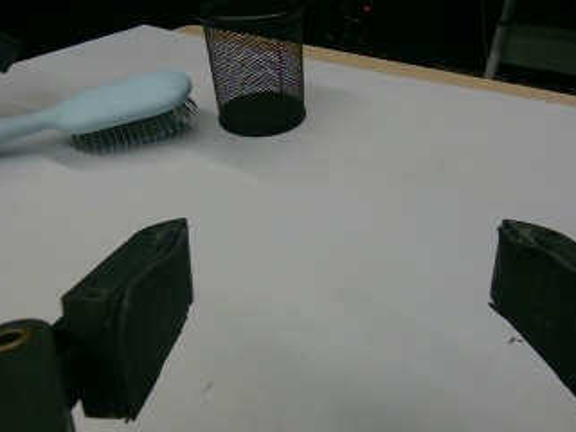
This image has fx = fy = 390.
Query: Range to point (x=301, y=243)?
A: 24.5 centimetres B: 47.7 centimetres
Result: A
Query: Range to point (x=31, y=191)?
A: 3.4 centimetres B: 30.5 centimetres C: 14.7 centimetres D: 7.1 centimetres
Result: B
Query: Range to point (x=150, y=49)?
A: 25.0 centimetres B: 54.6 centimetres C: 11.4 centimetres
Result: B
